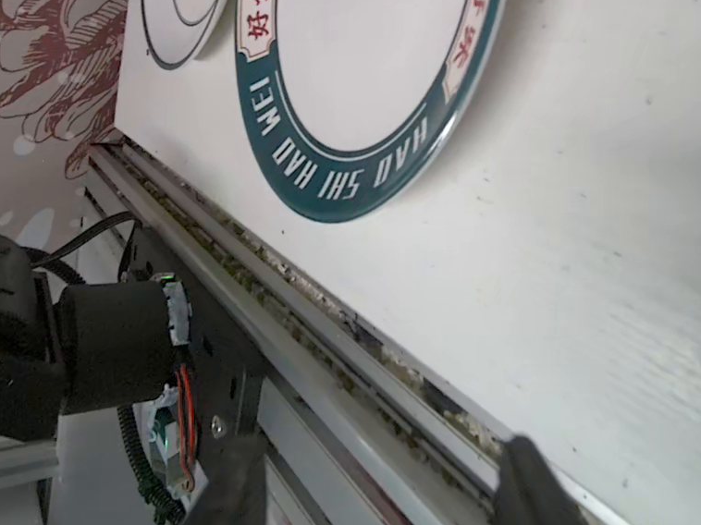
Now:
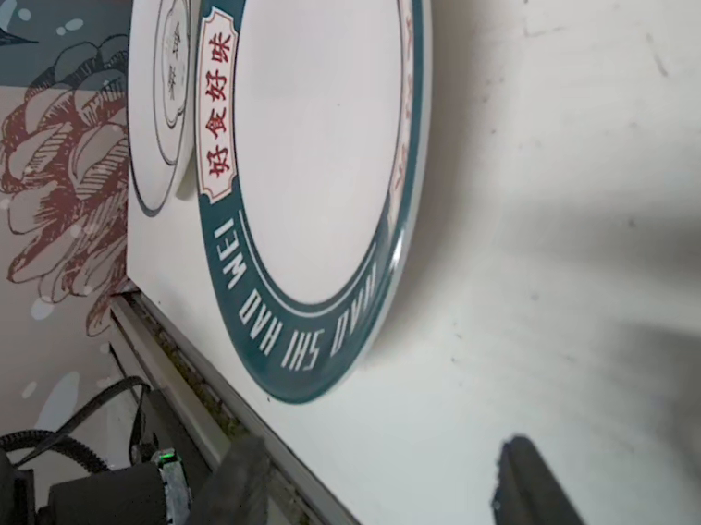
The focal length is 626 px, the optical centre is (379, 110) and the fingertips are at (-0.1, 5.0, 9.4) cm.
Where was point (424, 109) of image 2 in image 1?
[500, 0]
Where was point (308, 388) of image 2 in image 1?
[345, 213]
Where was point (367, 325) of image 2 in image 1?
[415, 167]
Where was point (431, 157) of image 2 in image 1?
[497, 39]
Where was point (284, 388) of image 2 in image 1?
[320, 212]
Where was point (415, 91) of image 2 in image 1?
out of view
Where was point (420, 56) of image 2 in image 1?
out of view
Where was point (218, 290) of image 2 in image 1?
[251, 135]
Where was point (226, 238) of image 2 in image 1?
[261, 92]
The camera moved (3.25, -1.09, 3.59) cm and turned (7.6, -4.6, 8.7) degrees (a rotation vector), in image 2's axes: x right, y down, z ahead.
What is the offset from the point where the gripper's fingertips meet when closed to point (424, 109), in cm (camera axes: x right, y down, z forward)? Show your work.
Same point in image 1: (500, 0)
Lens distortion: small
Without the rotation = (500, 0) rotated by (-7.6, 4.6, -8.7) degrees = (539, 62)
Parallax in x = 539 - 424 = 115 px
Pixels from centre = 539 - 379 = 160 px
Depth = (focal length * move right - pixels from centre * move ahead) / parallax = (626 * 3.25 - 160 * 3.59) / 115 = (2034.5 - 574.4) / 115 = 1460.1 / 115 = 12.7 cm
Right of the camera = (x - centre x) * depth / focal length = (424 - 379) * 12.7 / 626 = 0.9 cm
Down from the camera = (y - centre y) * depth / focal length = (109 - 110) * 12.7 / 626 = 0.0 cm
Offset = (right, down, depth) - fingertips = (0.9, 0.0, 12.7) - (-0.1, 5.0, 9.4) = (1.0, -5.0, 3.3) cm
Would the fingertips close on that exact spot? no
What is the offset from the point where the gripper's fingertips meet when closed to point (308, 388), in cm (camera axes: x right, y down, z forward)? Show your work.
Same point in image 1: (345, 213)
Lens distortion: small
Without the rotation = (345, 213) rotated by (-7.6, 4.6, -8.7) degrees = (418, 301)
Parallax in x = 418 - 308 = 110 px
Pixels from centre = 418 - 379 = 39 px
Depth = (focal length * move right - pixels from centre * move ahead) / parallax = (626 * 3.25 - 39 * 3.59) / 110 = (2034.5 - 140.01) / 110 = 1894.49 / 110 = 17.2 cm
Right of the camera ≈ -2.0 cm
Down from the camera ≈ 7.2 cm
Offset = (right, down, depth) - fingertips = (-2.0, 7.2, 17.2) - (-0.1, 5.0, 9.4) = (-1.9, 2.2, 7.8) cm
Would the fingertips close on that exact spot? no
